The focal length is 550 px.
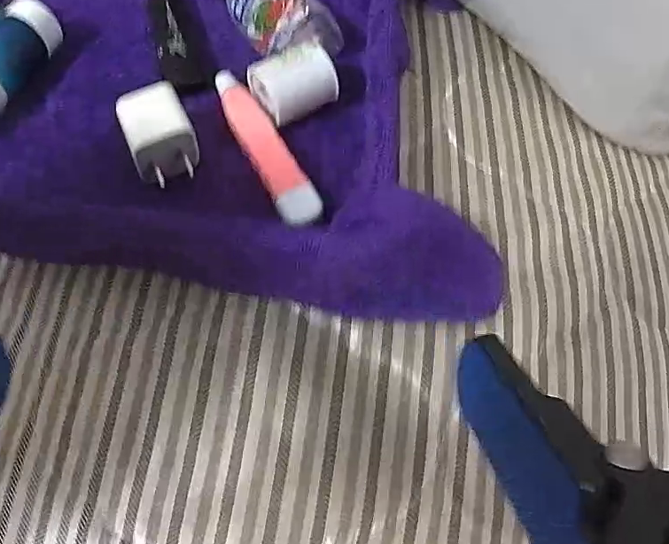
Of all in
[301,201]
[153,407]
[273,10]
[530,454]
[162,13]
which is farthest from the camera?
[162,13]

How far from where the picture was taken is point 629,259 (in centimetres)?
22.4

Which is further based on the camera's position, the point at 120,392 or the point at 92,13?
the point at 92,13

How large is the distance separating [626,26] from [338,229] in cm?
15.5

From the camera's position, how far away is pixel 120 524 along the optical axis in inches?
6.56

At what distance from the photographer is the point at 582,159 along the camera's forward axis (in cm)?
24.7

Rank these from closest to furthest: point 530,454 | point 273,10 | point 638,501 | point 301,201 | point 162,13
1. point 638,501
2. point 530,454
3. point 301,201
4. point 273,10
5. point 162,13

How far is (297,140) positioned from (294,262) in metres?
0.07

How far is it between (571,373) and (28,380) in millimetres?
211

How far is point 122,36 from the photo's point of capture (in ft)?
0.85

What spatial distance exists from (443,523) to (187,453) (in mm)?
93

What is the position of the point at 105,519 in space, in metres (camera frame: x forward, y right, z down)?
(0.167, -0.075, 0.091)

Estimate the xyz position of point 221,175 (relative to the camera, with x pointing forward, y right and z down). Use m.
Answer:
(0.224, -0.047, -0.040)

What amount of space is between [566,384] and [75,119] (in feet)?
0.82

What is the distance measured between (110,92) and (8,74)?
5.3cm

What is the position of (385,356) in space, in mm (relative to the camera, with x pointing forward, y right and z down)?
(201, 19, 31)

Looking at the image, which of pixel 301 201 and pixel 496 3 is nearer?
pixel 301 201

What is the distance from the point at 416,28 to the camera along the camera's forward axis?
0.28m

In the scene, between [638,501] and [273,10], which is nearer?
[638,501]

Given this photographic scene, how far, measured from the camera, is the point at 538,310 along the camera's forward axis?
21.2 centimetres

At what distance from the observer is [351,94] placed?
0.814 feet

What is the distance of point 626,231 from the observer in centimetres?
23.0

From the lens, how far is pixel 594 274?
22.1 centimetres
